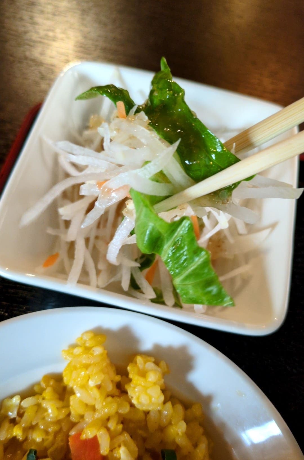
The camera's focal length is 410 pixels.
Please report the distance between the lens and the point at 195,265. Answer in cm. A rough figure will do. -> 13
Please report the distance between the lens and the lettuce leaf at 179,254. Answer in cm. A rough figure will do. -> 13
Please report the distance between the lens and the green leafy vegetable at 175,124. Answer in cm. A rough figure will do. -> 15
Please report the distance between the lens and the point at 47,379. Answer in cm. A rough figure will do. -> 18
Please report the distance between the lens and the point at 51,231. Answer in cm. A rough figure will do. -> 19
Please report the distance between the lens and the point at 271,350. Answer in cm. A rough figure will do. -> 19
